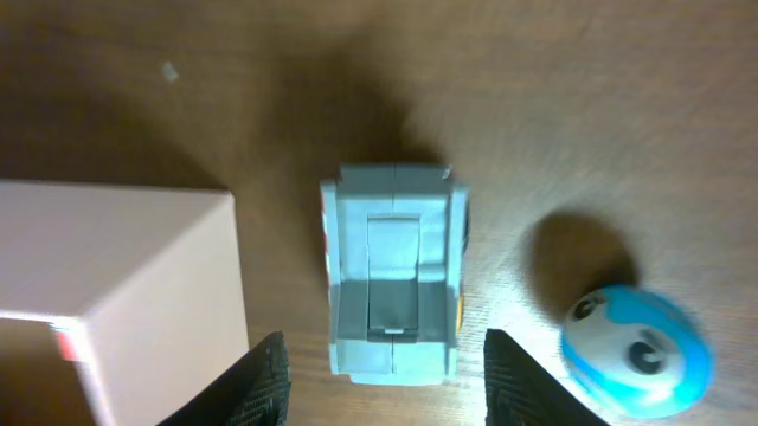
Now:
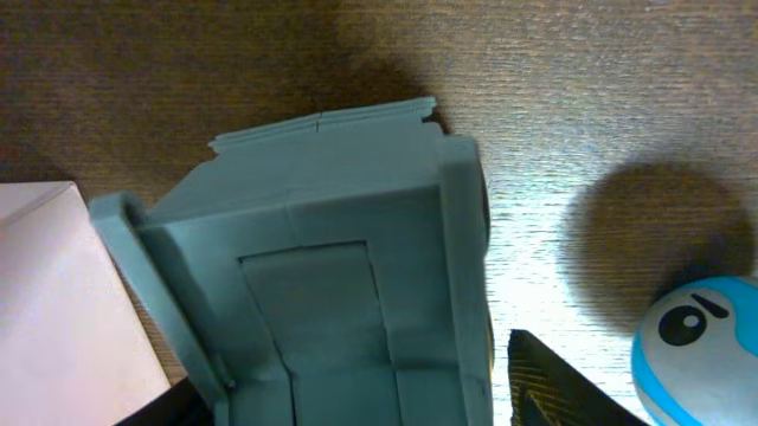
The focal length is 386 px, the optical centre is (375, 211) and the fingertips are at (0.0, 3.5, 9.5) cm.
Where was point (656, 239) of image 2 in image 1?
[575, 263]
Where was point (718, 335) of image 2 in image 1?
[597, 313]
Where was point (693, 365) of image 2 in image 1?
[584, 330]
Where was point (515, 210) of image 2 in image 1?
[489, 236]
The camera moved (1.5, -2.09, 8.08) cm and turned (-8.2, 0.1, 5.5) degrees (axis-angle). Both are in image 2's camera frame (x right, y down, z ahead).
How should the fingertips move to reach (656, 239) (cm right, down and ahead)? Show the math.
Same point in image 1: (575, 263)
Lens distortion: small
Without the rotation = (575, 263) rotated by (8.2, -0.1, -5.5) degrees = (574, 188)
Disparity in x = 574 - 656 = -82 px
Pixels from centre = 574 - 375 = 199 px
Depth = (focal length * move right - pixels from centre * move ahead) / disparity = (386 * 1.5 - 199 * 8.08) / (-82) = (579 - 1607.92) / (-82) = -1028.92 / (-82) = 12.5 cm
Right of the camera = (x - centre x) * depth / focal length = (656 - 375) * 12.5 / 386 = 9.1 cm
Down from the camera = (y - centre y) * depth / focal length = (239 - 211) * 12.5 / 386 = 0.9 cm
From the fingertips = (right, down, depth) - fingertips = (9.1, 0.9, 12.5) - (0.0, 3.5, 9.5) = (9.1, -2.6, 3.0) cm
Between the fingers? no
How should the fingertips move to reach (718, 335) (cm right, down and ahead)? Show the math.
Same point in image 1: (597, 313)
Lens distortion: small
Without the rotation = (597, 313) rotated by (8.2, -0.1, -5.5) degrees = (597, 235)
Disparity in x = 597 - 718 = -121 px
Pixels from centre = 597 - 375 = 222 px
Depth = (focal length * move right - pixels from centre * move ahead) / disparity = (386 * 1.5 - 222 * 8.08) / (-121) = (579 - 1793.76) / (-121) = -1214.76 / (-121) = 10.0 cm
Right of the camera = (x - centre x) * depth / focal length = (718 - 375) * 10.0 / 386 = 8.9 cm
Down from the camera = (y - centre y) * depth / focal length = (335 - 211) * 10.0 / 386 = 3.2 cm
From the fingertips = (right, down, depth) - fingertips = (8.9, 3.2, 10.0) - (0.0, 3.5, 9.5) = (8.9, -0.3, 0.5) cm
Between the fingers? no
